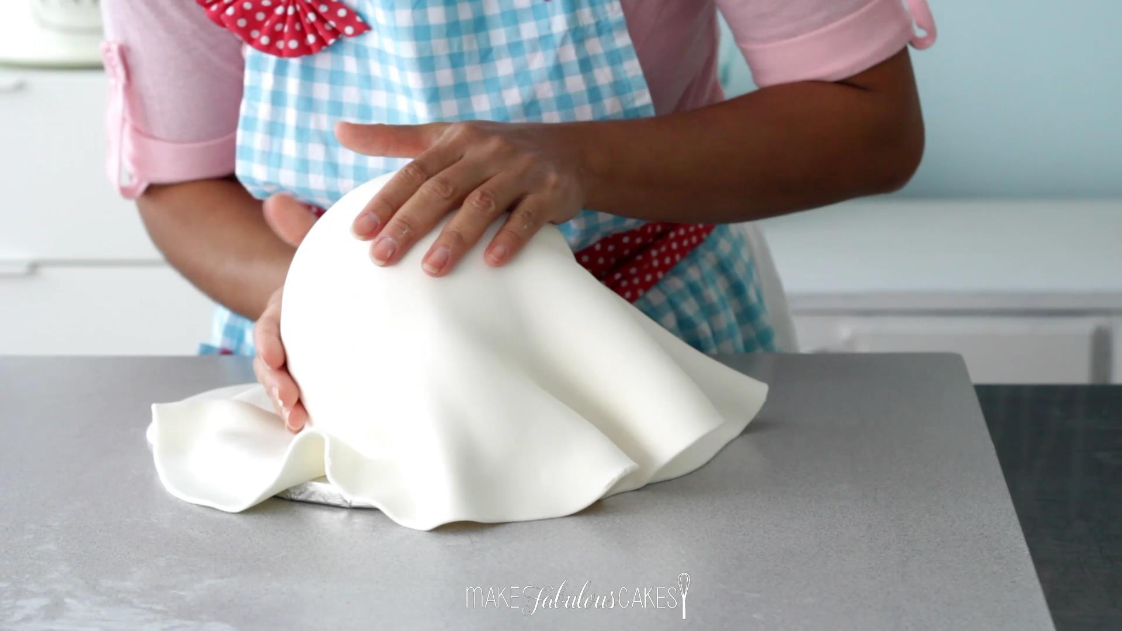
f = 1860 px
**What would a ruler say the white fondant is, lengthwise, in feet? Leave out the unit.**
1.4

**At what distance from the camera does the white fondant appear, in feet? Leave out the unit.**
4.3

